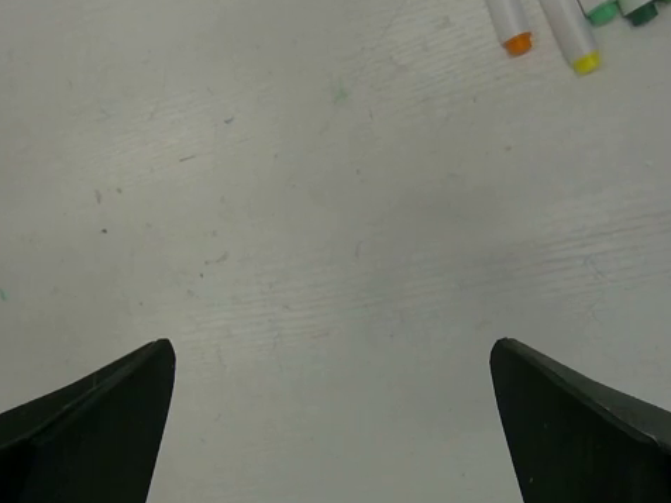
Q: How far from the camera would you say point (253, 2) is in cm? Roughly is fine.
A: 28
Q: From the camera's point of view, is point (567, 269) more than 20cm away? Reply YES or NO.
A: YES.
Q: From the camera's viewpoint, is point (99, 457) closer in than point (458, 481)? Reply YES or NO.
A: YES.
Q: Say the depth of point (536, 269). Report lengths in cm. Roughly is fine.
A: 28
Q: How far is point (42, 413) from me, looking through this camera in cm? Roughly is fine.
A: 9
